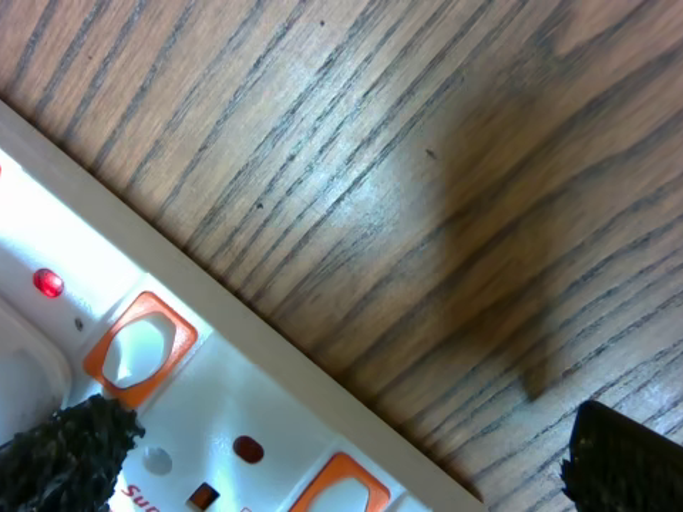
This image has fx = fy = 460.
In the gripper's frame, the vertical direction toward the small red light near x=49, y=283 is up.
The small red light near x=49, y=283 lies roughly 3in from the fingertips.
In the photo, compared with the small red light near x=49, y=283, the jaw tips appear lower.
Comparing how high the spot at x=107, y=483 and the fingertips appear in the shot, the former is lower.
